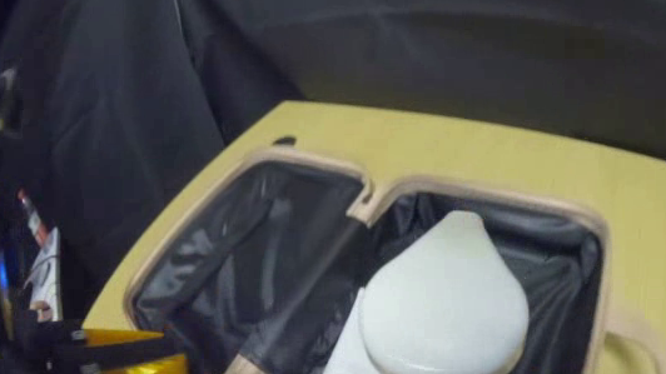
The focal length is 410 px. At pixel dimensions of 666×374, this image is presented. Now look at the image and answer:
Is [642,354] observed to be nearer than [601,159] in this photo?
Yes

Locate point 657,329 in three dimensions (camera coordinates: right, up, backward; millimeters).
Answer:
(266, -129, -243)

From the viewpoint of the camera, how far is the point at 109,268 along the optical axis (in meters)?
0.865

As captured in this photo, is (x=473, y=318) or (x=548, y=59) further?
(x=548, y=59)

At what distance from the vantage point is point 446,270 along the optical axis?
8.8 cm

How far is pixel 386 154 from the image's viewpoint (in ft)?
1.729

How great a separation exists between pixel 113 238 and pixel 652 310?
97.6 centimetres

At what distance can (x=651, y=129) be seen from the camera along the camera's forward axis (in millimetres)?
431

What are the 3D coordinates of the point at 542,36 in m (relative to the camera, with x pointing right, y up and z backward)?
(0.238, 0.220, -0.428)

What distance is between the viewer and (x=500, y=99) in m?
0.503

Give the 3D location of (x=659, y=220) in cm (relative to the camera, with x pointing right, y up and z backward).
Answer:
(33.6, -2.8, -33.1)

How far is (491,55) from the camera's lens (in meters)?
0.460

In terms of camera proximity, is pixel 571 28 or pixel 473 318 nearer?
pixel 473 318

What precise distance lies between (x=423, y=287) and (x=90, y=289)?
1038 mm

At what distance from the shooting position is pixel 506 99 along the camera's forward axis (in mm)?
499

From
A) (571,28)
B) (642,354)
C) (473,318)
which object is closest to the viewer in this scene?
(473,318)

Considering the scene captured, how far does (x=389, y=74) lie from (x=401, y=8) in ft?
0.384

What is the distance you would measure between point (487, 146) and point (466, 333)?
47.1 cm

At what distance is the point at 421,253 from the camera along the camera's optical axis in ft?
0.315

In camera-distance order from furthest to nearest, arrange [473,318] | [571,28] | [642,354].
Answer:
[571,28], [642,354], [473,318]

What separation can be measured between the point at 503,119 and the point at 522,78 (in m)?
0.074

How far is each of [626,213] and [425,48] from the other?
0.338m

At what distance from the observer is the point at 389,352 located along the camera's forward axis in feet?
0.245
